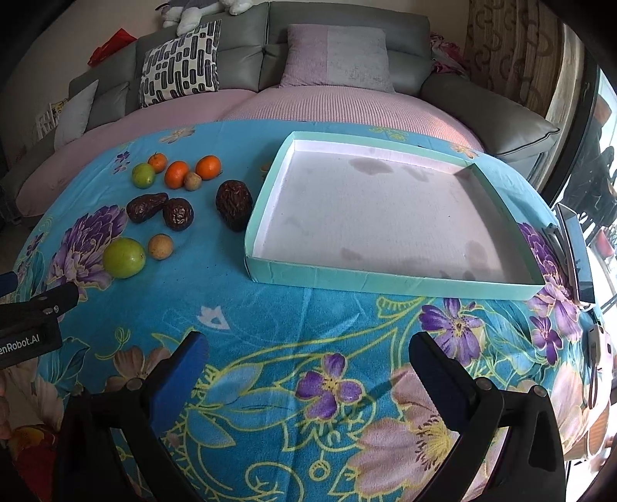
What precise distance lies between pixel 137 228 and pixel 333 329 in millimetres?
246

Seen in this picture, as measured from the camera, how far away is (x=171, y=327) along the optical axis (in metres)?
0.156

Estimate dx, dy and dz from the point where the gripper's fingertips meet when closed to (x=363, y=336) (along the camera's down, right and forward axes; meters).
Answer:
(0.013, 0.038, 0.029)

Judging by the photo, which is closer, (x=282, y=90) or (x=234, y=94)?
(x=282, y=90)

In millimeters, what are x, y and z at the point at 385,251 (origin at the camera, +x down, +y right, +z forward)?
(-13, 71, 207)

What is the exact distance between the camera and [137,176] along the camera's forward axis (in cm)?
26.7

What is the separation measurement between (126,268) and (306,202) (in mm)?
195

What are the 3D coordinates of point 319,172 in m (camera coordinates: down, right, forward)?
(-0.117, 0.015, 0.282)

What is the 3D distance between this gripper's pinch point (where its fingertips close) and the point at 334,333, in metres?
0.037

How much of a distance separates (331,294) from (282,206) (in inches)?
4.41

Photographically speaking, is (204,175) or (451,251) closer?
(451,251)

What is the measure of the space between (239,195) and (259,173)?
92 millimetres

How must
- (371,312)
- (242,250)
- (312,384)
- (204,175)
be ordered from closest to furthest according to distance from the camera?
(312,384), (371,312), (242,250), (204,175)

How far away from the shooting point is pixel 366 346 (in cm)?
15.3

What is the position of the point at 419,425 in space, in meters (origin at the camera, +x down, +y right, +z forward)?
(0.105, 0.074, 0.116)

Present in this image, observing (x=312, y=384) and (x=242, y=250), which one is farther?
(x=242, y=250)

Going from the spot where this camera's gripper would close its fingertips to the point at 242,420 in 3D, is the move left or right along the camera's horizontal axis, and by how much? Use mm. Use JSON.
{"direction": "left", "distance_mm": 41}

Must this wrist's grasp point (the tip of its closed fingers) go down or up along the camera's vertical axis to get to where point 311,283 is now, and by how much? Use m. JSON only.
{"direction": "up", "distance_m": 0.023}

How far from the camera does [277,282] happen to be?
18.2cm

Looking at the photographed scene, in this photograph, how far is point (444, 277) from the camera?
0.191 metres

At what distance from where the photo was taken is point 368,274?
0.519ft

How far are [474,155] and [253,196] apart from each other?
468 mm

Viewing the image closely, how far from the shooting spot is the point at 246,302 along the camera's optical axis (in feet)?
0.571

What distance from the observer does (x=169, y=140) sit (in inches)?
15.10

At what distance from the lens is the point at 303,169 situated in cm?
28.5

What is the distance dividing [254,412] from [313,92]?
0.750m

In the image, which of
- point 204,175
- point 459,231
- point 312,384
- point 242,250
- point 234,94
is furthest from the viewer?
point 234,94
